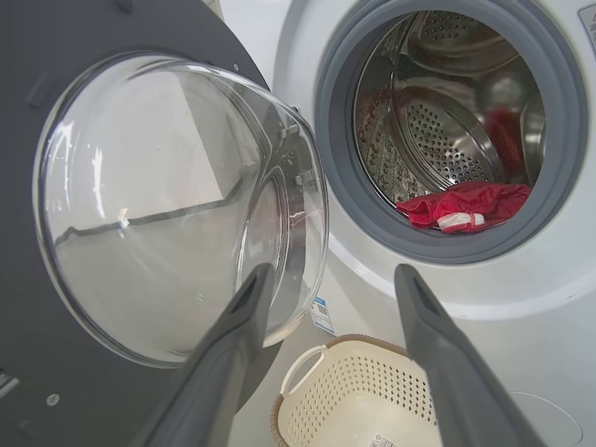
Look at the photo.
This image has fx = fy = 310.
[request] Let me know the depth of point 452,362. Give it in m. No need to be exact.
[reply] 0.06
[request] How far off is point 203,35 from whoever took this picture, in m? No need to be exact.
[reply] 0.28
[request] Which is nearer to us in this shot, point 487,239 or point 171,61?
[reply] point 171,61
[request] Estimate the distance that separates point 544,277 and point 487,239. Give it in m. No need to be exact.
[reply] 0.07
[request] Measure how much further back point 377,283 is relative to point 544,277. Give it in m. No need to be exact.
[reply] 0.18
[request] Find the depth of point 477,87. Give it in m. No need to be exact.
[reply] 0.54
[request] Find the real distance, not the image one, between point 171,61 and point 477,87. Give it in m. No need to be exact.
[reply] 0.55
